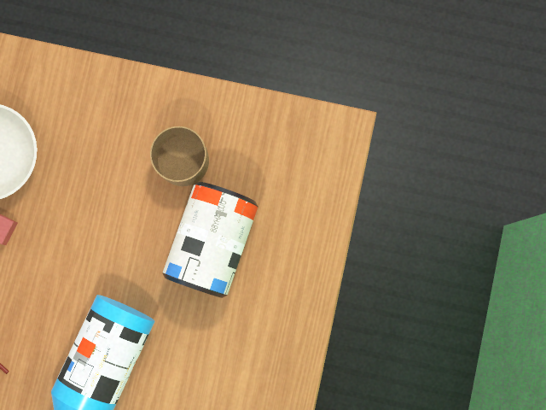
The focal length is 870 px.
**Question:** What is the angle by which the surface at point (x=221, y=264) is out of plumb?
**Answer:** 53°

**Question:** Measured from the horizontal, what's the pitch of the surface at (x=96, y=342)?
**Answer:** 12°

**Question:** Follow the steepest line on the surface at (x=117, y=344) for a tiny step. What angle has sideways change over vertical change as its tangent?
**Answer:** 68°

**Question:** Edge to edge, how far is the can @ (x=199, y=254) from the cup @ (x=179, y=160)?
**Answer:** 0.006 metres

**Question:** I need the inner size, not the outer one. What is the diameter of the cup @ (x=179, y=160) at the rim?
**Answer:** 0.058 metres

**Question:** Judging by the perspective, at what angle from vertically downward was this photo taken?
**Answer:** 6°

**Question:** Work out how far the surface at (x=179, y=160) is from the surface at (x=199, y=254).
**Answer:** 0.132 metres

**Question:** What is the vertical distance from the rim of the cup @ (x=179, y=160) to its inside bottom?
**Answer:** 0.044 metres

